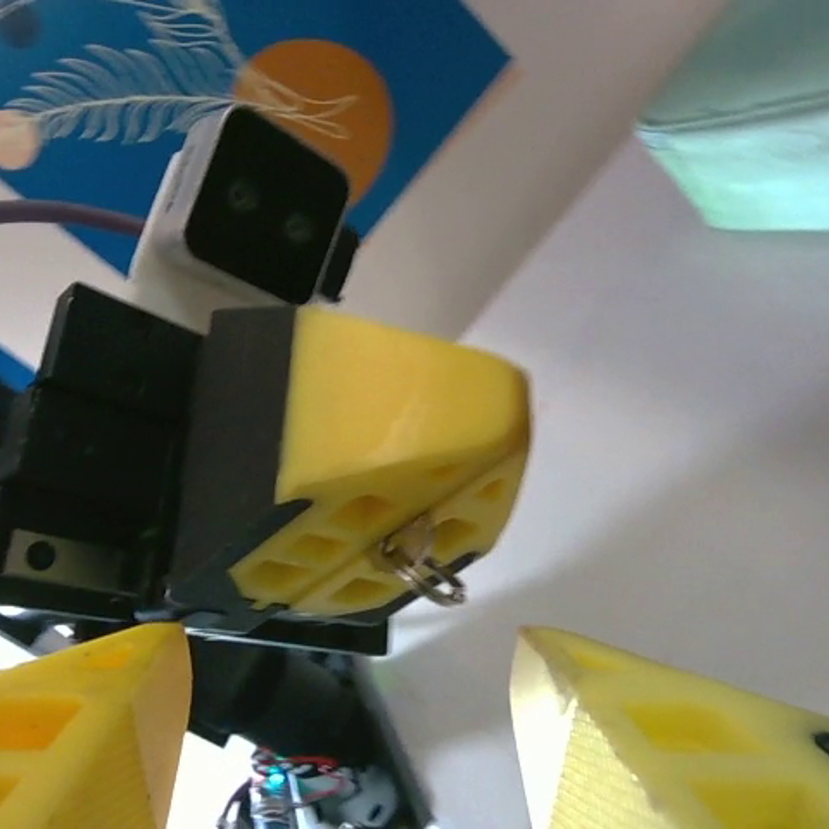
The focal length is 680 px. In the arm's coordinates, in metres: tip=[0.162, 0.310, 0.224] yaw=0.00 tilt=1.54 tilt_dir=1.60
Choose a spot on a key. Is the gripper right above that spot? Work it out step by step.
Key: pixel (427, 572)
Spot straight below the gripper: below the image
Offset right in the image: about 0.000 m
Offset up in the image: about 0.031 m
Image right, in the arm's axes = (cos(yaw), sin(yaw)) = (cos(0.00), sin(0.00)) = (1.000, 0.000)
Image up, in the arm's axes = (-sin(yaw), cos(yaw)) = (0.000, 1.000)
Move = offset right * image right + offset up * image up = 0.000 * (1.000, 0.000) + 0.031 * (0.000, 1.000) = (0.000, 0.031) m
Target = tip + move = (0.162, 0.310) + (0.000, 0.031) = (0.162, 0.341) m
Distance to move = sqrt(0.000^2 + 0.031^2) = 0.031 m
Lined up (within 0.02 m)? 0.031 >= 0.02, so no
